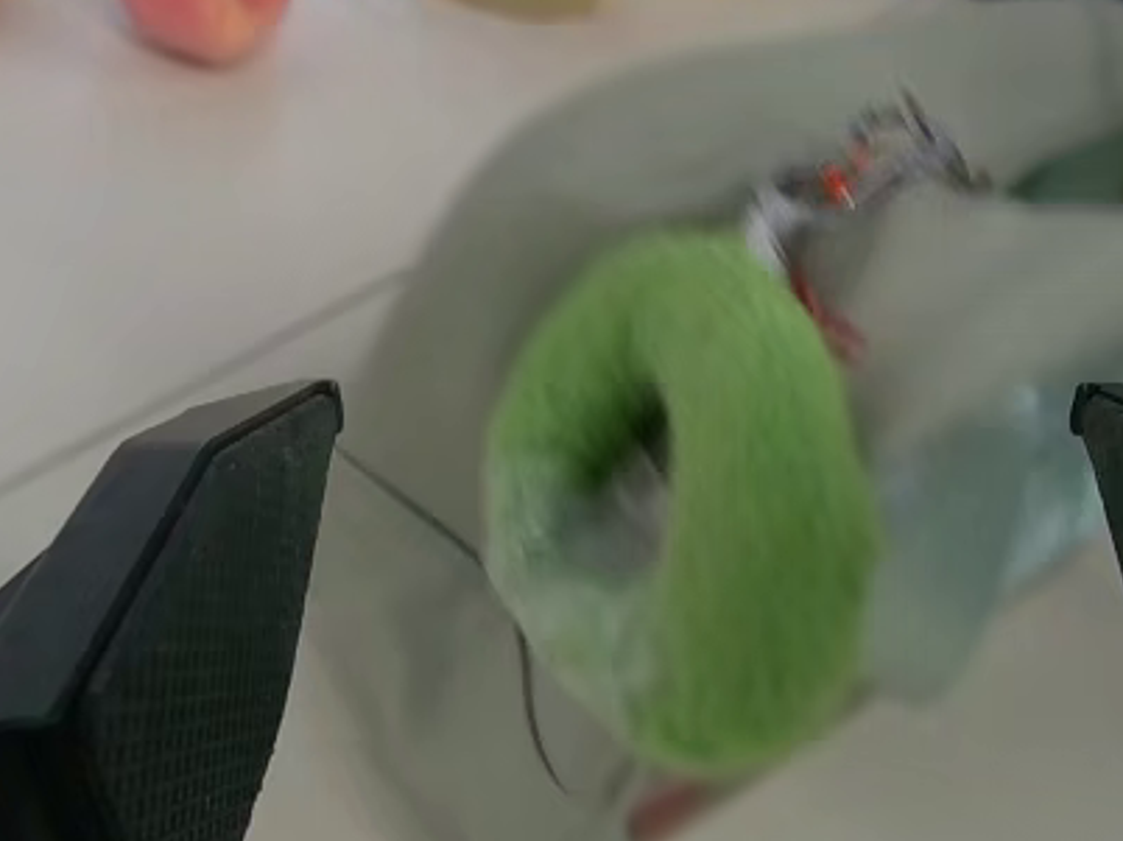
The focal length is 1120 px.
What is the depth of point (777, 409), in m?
0.115
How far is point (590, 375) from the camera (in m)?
0.137
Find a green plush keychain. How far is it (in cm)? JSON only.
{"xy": [708, 644], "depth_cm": 11.2}
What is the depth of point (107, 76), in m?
0.380
